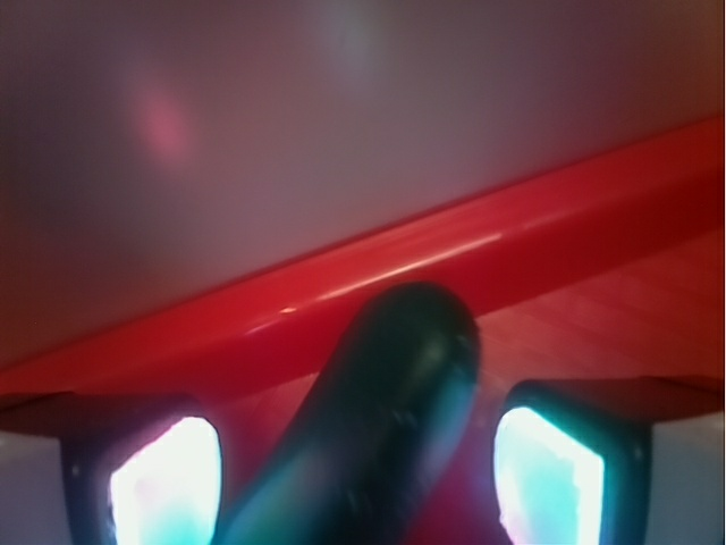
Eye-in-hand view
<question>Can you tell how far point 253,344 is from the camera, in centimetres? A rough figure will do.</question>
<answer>Roughly 9 centimetres.</answer>
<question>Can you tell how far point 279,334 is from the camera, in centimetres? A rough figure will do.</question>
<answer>Roughly 9 centimetres.</answer>
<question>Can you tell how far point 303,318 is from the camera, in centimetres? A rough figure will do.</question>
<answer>Roughly 9 centimetres.</answer>
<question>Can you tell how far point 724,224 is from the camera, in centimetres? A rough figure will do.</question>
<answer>Roughly 8 centimetres.</answer>
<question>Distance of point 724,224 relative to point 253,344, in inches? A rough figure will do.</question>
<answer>About 5 inches apart.</answer>
